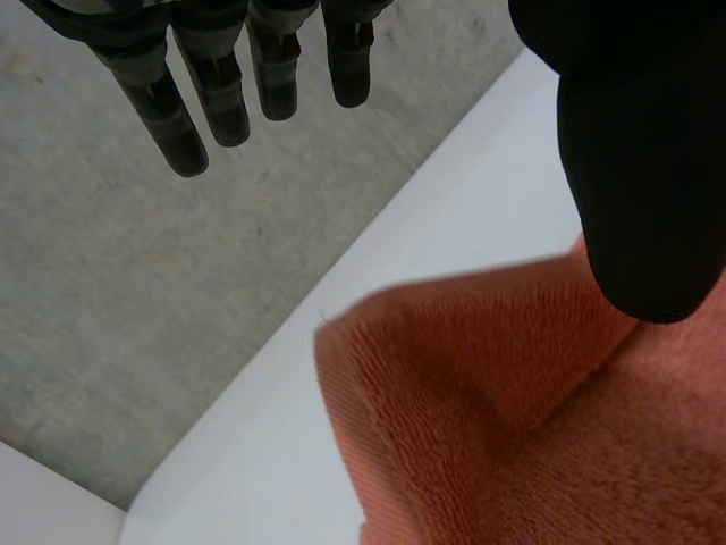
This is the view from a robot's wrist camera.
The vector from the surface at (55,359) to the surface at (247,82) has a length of 0.390 metres.
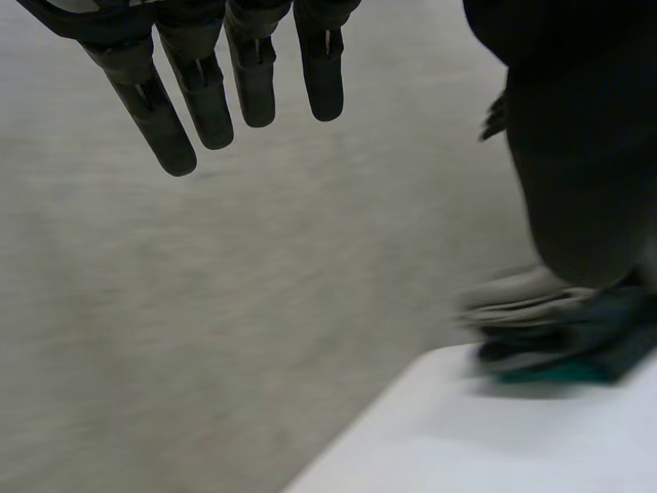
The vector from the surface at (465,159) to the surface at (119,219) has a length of 1.134 metres.
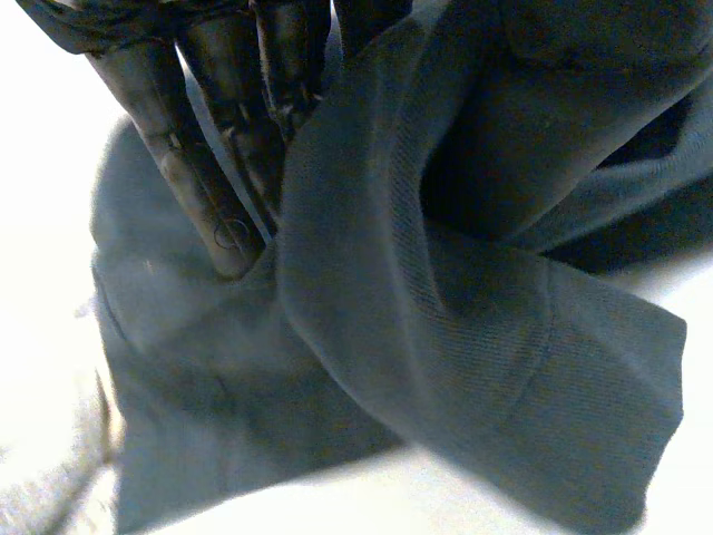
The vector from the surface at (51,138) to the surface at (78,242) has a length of 0.121 metres.
